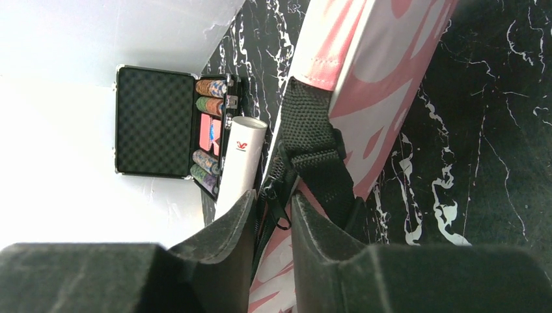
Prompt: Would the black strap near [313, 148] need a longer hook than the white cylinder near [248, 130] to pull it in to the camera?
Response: No

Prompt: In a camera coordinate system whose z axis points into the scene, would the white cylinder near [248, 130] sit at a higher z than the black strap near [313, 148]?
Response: Yes

